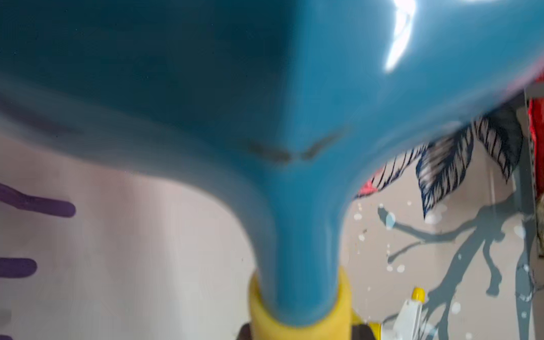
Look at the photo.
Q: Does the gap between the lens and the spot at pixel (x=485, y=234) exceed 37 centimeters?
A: yes
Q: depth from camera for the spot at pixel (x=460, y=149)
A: 55 centimeters
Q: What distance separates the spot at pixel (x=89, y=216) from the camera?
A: 24 centimeters
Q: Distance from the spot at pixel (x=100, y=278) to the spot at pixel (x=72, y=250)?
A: 3 centimeters
